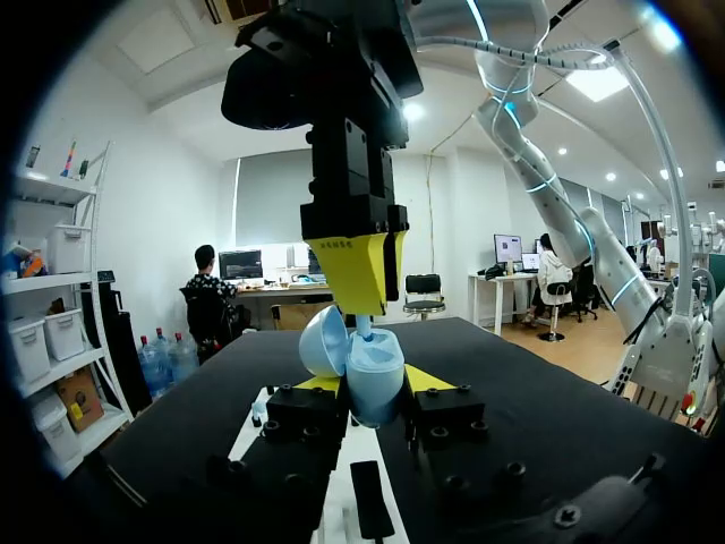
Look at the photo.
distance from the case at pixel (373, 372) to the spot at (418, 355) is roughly 0.40 m
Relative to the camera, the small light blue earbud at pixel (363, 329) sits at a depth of 0.10 m.
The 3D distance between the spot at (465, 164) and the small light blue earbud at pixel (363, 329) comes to 3.29 m.
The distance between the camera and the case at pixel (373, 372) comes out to 0.09 m.
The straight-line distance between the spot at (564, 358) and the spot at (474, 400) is 2.24 m.
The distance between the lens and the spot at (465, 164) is 2.77 m.
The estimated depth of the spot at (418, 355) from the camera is 0.46 m.
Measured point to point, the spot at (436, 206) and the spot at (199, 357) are 3.15 m apart.
